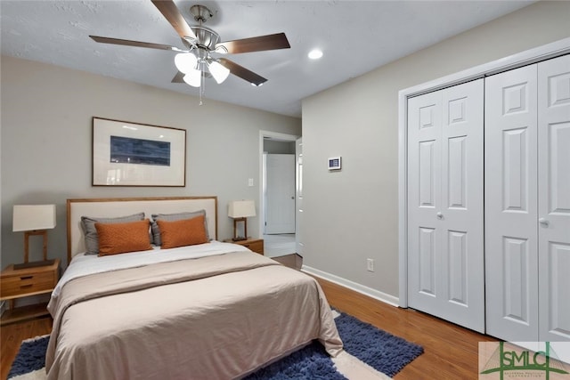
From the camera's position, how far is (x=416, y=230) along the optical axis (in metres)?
2.57

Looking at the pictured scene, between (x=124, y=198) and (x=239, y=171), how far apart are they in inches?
63.0

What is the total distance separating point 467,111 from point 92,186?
12.6 feet

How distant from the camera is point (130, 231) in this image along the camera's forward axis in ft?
8.68

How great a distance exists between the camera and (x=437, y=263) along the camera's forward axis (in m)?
2.41

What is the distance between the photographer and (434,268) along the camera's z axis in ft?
8.00

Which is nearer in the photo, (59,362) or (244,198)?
(59,362)

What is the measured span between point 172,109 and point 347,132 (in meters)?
2.31

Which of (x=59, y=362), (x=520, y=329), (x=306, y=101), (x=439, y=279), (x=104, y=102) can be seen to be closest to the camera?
(x=59, y=362)

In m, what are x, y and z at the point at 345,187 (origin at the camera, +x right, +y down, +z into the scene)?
(0.74, -0.03, 3.22)

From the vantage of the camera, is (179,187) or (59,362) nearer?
(59,362)

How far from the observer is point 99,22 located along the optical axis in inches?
80.2

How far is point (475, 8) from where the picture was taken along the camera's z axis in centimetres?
192

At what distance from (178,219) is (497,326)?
10.6 ft

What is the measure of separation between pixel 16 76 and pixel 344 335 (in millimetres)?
3920

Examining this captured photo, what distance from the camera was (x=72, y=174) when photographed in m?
2.85

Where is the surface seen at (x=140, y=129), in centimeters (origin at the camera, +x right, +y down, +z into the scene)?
(-178, -75, 323)

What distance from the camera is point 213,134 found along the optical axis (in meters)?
3.84

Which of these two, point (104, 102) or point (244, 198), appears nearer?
point (104, 102)

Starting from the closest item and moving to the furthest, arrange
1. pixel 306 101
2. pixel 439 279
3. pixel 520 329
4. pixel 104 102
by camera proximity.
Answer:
pixel 520 329, pixel 439 279, pixel 104 102, pixel 306 101

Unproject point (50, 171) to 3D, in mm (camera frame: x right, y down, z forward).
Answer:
(-2447, -195, 2732)

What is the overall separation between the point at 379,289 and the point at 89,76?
399cm

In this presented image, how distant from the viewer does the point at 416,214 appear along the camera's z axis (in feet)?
8.41
